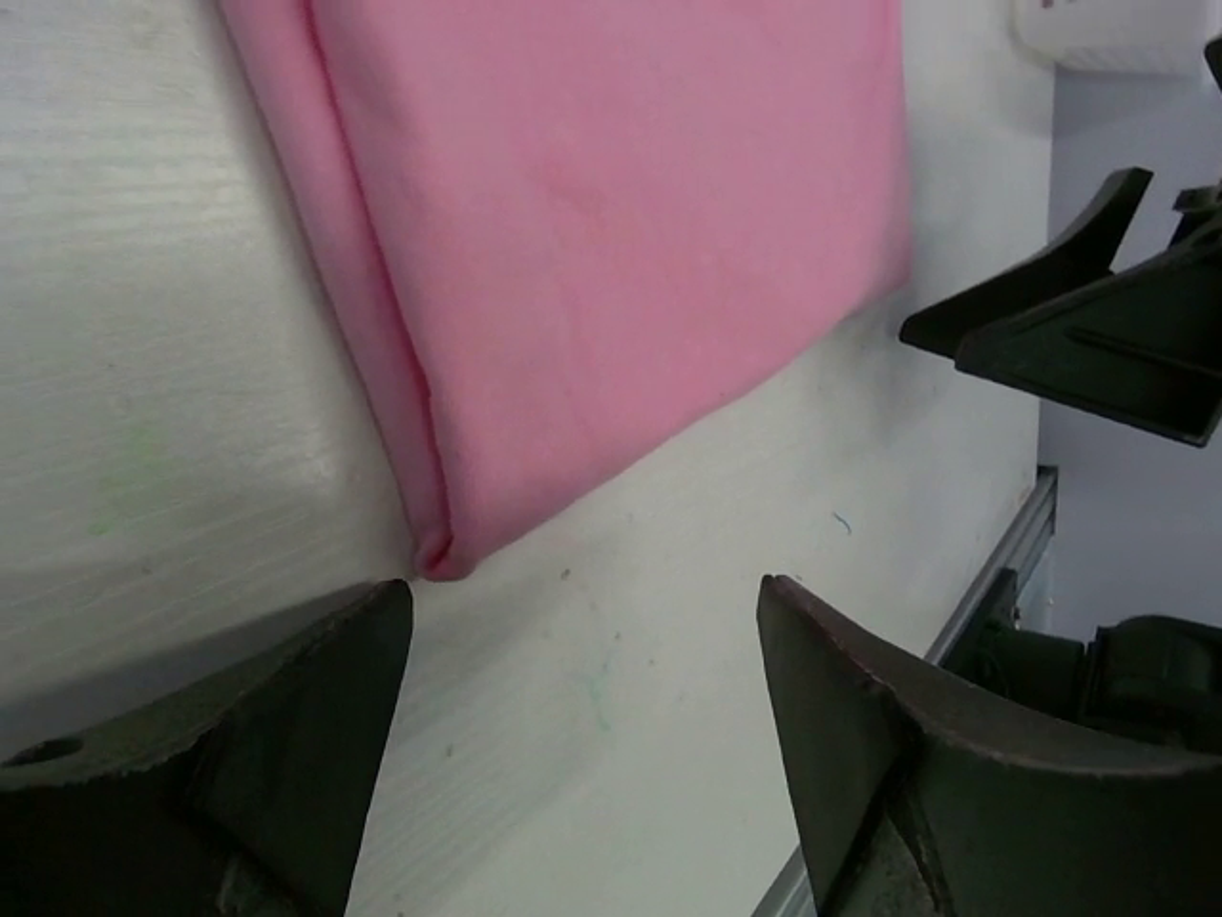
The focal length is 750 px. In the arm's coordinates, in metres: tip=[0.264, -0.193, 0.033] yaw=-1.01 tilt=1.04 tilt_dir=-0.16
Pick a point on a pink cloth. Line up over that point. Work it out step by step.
Pink cloth: pixel (587, 214)
Where the gripper would land: (483, 560)
Error right in the picture: about 0.018 m
Error up in the picture: about 0.075 m
Picture right, in the arm's axes = (cos(yaw), sin(yaw)) = (cos(-1.01), sin(-1.01)) = (0.532, -0.847)
Picture up, in the arm's axes = (-sin(yaw), cos(yaw)) = (0.847, 0.532)
Move = error right * picture right + error up * picture up = 0.018 * (0.532, -0.847) + 0.075 * (0.847, 0.532) = (0.073, 0.025) m
New position = tip + move = (0.264, -0.193) + (0.073, 0.025) = (0.337, -0.168) m
Distance to move = sqrt(0.073^2 + 0.025^2) = 0.077 m
Lined up to begin with (within 0.02 m)? 0.077 >= 0.02, so no
